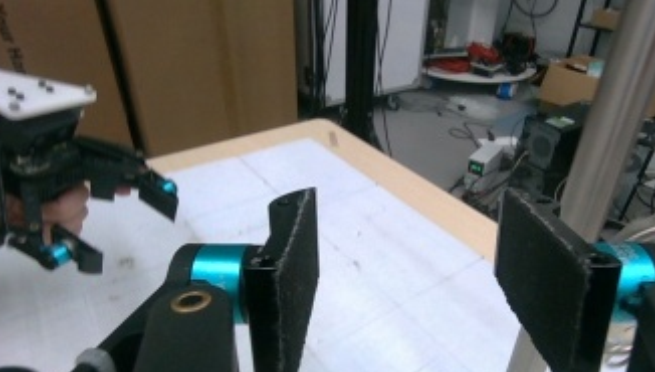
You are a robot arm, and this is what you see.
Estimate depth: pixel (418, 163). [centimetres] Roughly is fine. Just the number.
201
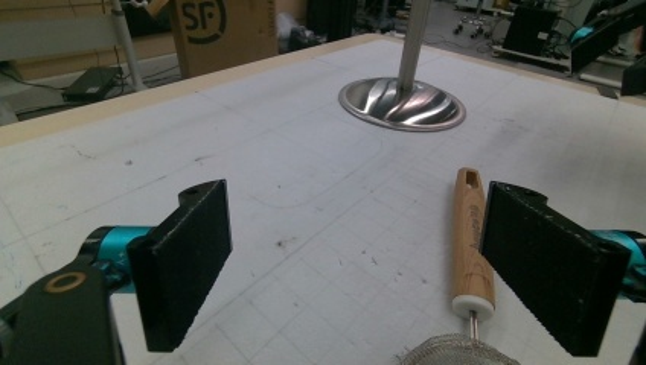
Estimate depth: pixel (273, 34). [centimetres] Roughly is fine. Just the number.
175
